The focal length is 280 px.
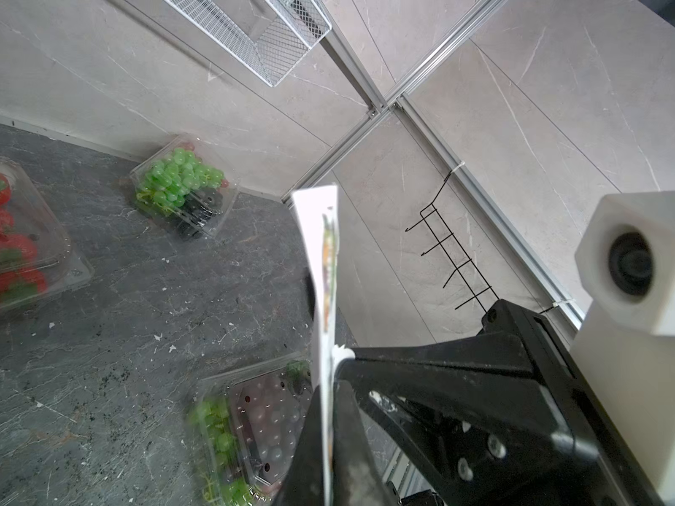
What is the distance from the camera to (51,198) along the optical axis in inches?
14.81

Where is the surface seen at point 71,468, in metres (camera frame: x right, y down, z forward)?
(-0.251, 0.191, 0.271)

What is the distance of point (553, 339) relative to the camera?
0.14m

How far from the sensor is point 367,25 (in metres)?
0.60

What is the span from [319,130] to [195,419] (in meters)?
0.69

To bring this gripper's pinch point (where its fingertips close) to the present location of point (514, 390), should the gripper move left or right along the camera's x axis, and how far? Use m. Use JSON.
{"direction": "right", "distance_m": 0.068}

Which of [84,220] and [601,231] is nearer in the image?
[601,231]

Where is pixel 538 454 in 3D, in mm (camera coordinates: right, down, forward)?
(69, 64, 100)

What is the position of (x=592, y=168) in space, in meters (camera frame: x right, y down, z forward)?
(0.571, -0.179, 0.636)

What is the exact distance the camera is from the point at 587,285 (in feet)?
0.33

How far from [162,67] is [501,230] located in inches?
30.26

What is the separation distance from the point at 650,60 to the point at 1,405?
114.7cm

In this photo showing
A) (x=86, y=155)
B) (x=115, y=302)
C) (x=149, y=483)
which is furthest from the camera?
(x=86, y=155)

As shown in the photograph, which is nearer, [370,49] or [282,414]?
[282,414]

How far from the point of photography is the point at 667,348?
0.09 metres

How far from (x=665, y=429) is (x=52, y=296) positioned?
1.605ft

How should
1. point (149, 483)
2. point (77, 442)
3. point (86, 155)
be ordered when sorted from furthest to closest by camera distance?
1. point (86, 155)
2. point (149, 483)
3. point (77, 442)

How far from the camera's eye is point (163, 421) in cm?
34.7

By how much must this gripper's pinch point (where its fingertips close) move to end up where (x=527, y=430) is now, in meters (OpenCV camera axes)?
(0.066, 0.009, 0.002)

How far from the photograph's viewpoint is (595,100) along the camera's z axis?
0.64m

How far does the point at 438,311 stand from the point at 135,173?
2.383 ft

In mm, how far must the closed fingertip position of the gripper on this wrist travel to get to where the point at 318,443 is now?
29

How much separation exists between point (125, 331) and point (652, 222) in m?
0.47

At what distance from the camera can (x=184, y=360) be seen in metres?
0.41

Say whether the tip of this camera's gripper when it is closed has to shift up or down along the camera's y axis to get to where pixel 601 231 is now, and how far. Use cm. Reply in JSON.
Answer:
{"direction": "up", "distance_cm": 5.3}

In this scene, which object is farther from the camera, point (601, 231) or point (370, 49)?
point (370, 49)

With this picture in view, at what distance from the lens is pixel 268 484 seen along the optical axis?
0.35 m
